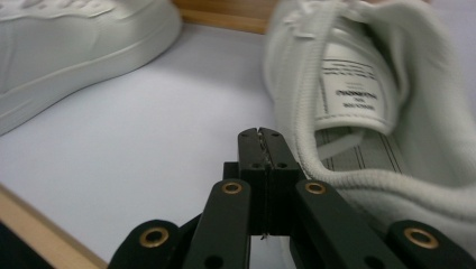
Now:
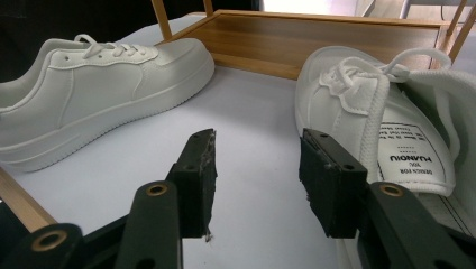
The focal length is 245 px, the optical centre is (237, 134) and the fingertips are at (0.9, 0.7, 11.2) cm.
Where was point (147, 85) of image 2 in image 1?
[105, 42]
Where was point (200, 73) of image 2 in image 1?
[165, 29]
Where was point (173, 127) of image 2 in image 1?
[139, 88]
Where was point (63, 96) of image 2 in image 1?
[2, 55]
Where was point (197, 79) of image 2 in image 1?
[162, 35]
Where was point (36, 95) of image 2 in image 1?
out of view
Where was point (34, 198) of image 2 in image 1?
out of view
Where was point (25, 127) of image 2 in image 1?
out of view
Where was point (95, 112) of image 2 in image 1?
[47, 74]
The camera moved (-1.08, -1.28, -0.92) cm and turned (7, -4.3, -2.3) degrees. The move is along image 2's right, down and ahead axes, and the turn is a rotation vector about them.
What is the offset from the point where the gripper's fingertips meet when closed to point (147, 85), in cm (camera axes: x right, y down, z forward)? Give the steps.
Same point in image 1: (105, 42)
Lens distortion: small
Corrected for the turn = (105, 42) rotated by (-7, 4.3, 2.3) degrees = (135, 73)
Parallax in x = 135 - 147 = -12 px
Pixels from centre = 135 - 237 = -102 px
Depth = (focal length * move right - pixels from centre * move ahead) / parallax = (245 * (-1.08) - (-102) * (-0.92)) / (-12) = (-264.6 - 93.84) / (-12) = -358.44 / (-12) = 29.9 cm
Right of the camera = (x - centre x) * depth / focal length = (147 - 237) * 29.9 / 245 = -11.0 cm
Down from the camera = (y - centre y) * depth / focal length = (85 - 134) * 29.9 / 245 = -6.0 cm
Offset = (right, down, depth) - fingertips = (-11.0, -6.0, 29.9) - (0.9, 0.7, 11.2) = (-11.9, -6.7, 18.7) cm
Is that point where the fingertips would close? no
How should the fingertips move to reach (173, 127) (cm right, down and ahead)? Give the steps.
Same point in image 1: (139, 88)
Lens distortion: small
Corrected for the turn = (139, 88) rotated by (-7, 4.3, 2.3) degrees = (162, 116)
Parallax in x = 162 - 173 = -11 px
Pixels from centre = 162 - 237 = -75 px
Depth = (focal length * move right - pixels from centre * move ahead) / parallax = (245 * (-1.08) - (-75) * (-0.92)) / (-11) = (-264.6 - 69) / (-11) = -333.6 / (-11) = 30.3 cm
Right of the camera = (x - centre x) * depth / focal length = (173 - 237) * 30.3 / 245 = -7.9 cm
Down from the camera = (y - centre y) * depth / focal length = (127 - 134) * 30.3 / 245 = -0.9 cm
Offset = (right, down, depth) - fingertips = (-7.9, -0.9, 30.3) - (0.9, 0.7, 11.2) = (-8.8, -1.6, 19.1) cm
Is that point where the fingertips would close? no
